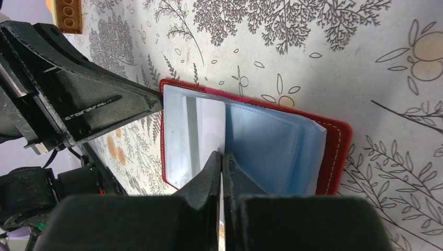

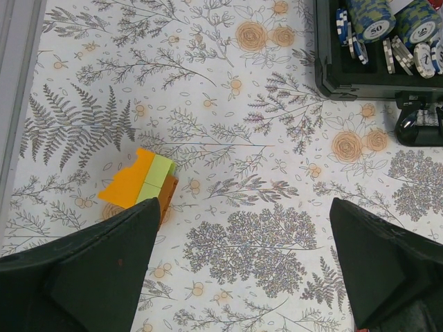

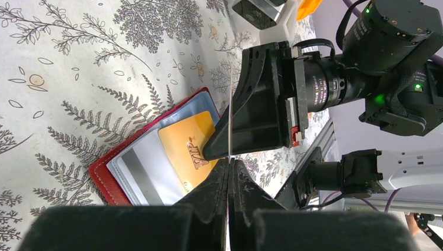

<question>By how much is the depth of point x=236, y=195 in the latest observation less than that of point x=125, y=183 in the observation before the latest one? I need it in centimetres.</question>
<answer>23.1 centimeters</answer>
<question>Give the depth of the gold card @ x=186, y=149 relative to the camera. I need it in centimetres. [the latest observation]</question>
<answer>24.4 centimeters</answer>
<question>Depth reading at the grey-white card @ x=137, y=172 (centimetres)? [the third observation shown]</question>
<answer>20.3 centimeters</answer>
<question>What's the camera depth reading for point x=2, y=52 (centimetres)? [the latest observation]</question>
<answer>15.2 centimeters</answer>
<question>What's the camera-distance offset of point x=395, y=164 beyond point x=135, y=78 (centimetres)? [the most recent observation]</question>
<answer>20.6 centimeters</answer>
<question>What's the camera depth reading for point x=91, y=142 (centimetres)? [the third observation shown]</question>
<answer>18.6 centimeters</answer>
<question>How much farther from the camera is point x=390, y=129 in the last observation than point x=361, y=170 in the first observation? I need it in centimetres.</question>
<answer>17.0 centimeters</answer>
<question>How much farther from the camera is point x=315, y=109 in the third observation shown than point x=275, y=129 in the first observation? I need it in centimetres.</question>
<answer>14.3 centimeters</answer>
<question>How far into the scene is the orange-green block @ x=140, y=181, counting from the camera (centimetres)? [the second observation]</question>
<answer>31.8 centimeters</answer>
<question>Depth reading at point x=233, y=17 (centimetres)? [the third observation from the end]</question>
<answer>13.5 centimeters</answer>
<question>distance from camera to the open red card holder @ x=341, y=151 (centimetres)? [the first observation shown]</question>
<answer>10.5 centimeters</answer>
